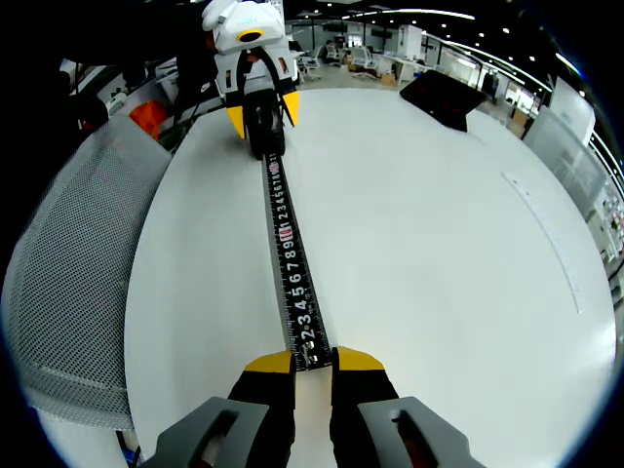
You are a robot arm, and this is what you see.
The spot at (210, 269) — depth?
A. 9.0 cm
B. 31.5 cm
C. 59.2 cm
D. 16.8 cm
D
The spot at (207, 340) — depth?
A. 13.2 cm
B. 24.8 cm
A
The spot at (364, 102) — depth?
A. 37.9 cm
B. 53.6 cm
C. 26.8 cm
A
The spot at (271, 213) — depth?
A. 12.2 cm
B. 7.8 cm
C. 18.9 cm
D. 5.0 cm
C
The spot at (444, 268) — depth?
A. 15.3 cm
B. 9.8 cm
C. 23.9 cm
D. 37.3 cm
A
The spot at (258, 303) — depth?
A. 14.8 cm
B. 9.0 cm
A
